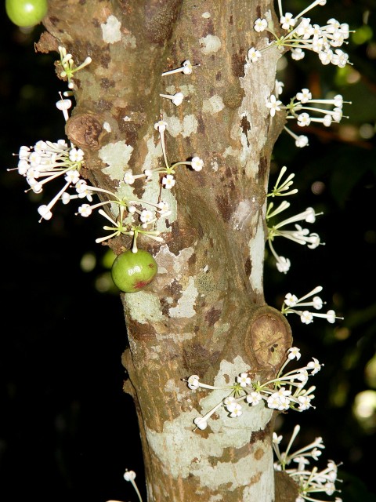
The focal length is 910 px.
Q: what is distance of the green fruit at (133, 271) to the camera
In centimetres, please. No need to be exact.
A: 29 centimetres, roughly.
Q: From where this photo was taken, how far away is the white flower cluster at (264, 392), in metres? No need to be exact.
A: About 0.32 metres from the camera.
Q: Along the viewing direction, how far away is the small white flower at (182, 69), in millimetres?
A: About 293 millimetres.
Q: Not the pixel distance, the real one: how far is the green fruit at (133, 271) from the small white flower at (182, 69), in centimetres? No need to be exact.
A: They're about 7 centimetres apart.
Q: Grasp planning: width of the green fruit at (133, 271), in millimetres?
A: It measures about 15 millimetres.
